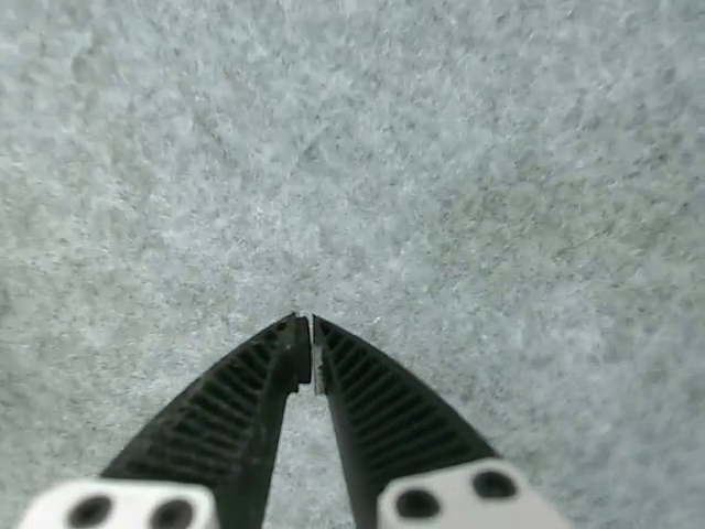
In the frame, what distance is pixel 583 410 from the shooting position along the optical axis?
0.657 feet

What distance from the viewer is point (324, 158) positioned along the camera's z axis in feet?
0.542

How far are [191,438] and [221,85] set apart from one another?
0.365 feet

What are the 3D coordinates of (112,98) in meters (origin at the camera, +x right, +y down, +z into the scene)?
(-0.075, -0.051, 0.161)

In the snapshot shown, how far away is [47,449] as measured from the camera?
0.716 feet

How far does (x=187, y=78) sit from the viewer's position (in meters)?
0.158

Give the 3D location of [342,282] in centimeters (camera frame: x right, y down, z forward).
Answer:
(-0.1, 0.9, 18.2)

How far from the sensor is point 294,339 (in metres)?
0.119

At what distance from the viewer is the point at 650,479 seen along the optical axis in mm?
214

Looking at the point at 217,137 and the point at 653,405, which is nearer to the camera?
the point at 217,137

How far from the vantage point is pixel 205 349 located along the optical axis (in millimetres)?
196

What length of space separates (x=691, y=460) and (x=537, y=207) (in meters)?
0.136

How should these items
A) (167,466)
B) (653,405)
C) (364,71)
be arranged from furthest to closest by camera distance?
1. (653,405)
2. (364,71)
3. (167,466)

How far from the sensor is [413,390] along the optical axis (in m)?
0.103

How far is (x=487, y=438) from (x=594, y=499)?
0.197 feet

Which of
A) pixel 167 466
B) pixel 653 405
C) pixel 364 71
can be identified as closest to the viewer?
pixel 167 466

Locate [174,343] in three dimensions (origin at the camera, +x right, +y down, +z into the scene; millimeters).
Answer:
(-67, 33, 196)

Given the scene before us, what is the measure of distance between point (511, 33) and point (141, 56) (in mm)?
113

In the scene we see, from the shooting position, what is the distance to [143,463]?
82 mm

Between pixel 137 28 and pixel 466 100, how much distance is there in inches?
4.07

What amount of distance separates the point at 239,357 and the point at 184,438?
26 mm

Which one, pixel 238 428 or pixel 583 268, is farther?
pixel 583 268
